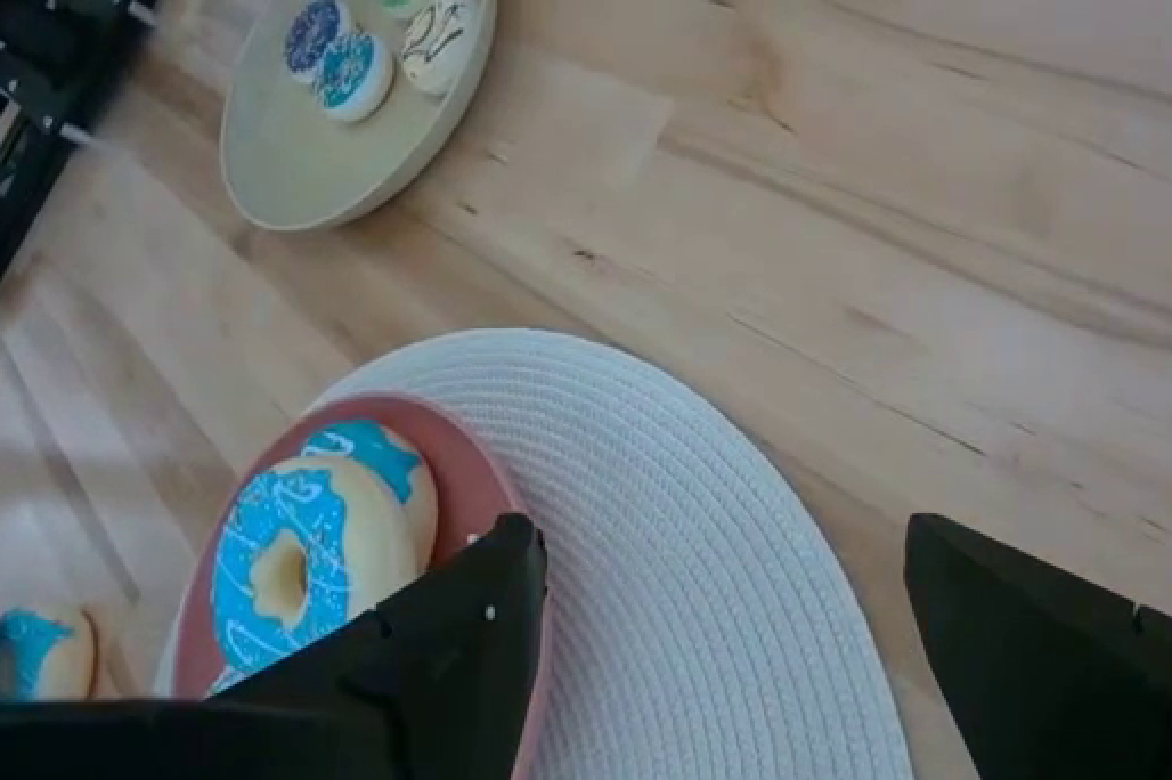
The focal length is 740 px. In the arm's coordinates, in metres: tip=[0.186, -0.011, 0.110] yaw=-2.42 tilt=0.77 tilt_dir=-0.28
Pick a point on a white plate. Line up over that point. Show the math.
White plate: at (338, 156)
Going straight down, the gripper lands at: (891, 582)
Offset right in the image ≈ -0.270 m
Offset up in the image ≈ 0.229 m
Image right, in the arm's axes = (cos(yaw), sin(yaw)) = (cos(-2.42), sin(-2.42)) = (-0.751, -0.661)
Image up, in the arm's axes = (-sin(yaw), cos(yaw)) = (0.661, -0.751)
Move = offset right × image right + offset up × image up = -0.270 × (-0.751, -0.661) + 0.229 × (0.661, -0.751) = (0.354, 0.006) m
Goal = tip + move = (0.186, -0.011) + (0.354, 0.006) = (0.540, -0.005) m
Length of the move = √(0.354² + 0.006²) = 0.354 m
Lined up already (within 0.02 m)? 0.354 ≥ 0.02, so no
